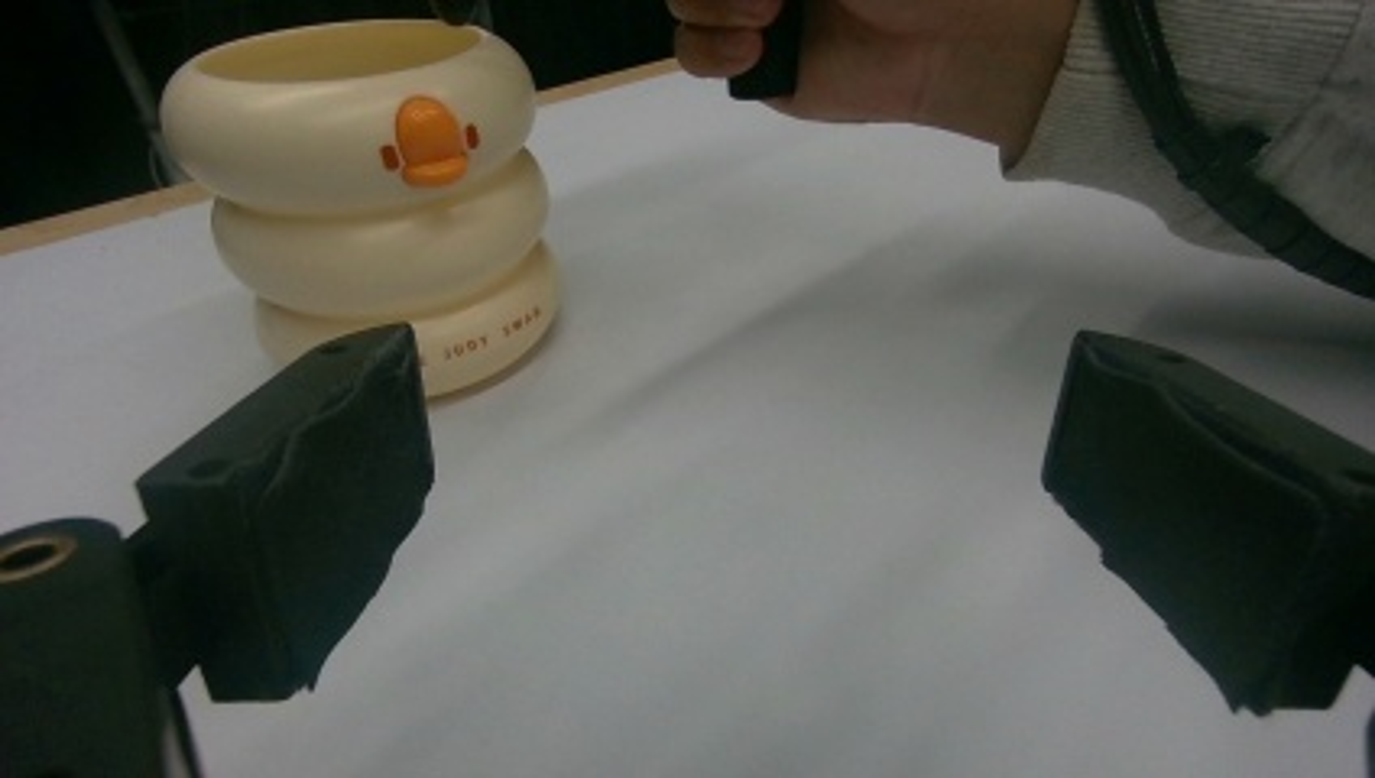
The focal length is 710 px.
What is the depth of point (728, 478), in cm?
20.3
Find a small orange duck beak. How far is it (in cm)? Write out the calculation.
Pixel: (429, 141)
Opposite edges: (421, 95), (439, 184)
Size in pixels = √((439 - 421)² + (184 - 95)²) = 91 px
True size ≈ 2.2 cm
Depth = focal length · true size / size in pixels = 710 · 2.2 / 91 = 17.2 cm
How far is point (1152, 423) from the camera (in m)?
0.077
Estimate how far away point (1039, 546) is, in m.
0.182
